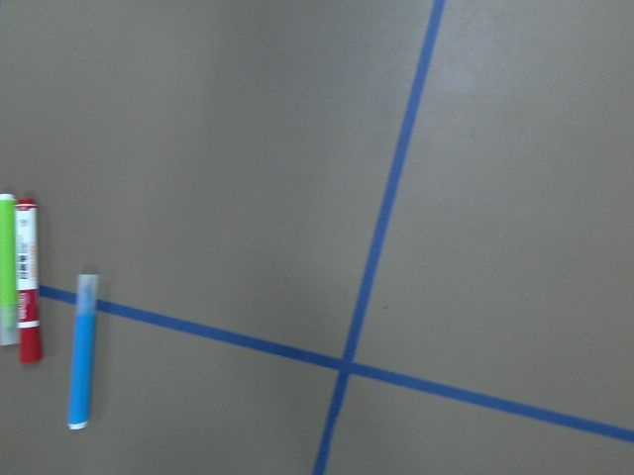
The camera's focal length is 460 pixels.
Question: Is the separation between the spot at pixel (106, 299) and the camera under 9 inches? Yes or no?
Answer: No.

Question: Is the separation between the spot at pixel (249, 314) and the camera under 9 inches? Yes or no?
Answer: No.

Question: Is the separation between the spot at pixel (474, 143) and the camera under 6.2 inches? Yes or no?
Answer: No.

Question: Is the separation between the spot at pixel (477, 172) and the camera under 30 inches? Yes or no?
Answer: Yes.

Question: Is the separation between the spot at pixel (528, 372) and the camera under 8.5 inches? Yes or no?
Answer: No.

